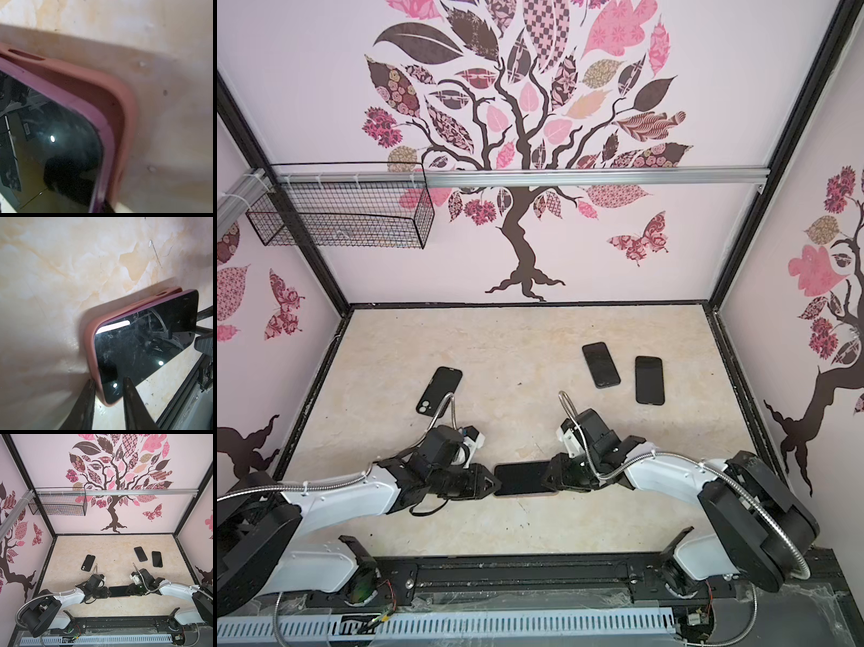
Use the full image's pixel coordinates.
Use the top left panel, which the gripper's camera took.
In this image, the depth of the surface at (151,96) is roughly 9.0cm.
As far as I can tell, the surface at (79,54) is 9.6cm from the camera.
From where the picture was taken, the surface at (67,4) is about 9.1cm away.
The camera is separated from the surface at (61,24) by 9.4cm.
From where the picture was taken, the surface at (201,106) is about 8.5cm away.
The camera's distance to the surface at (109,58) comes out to 9.1cm.
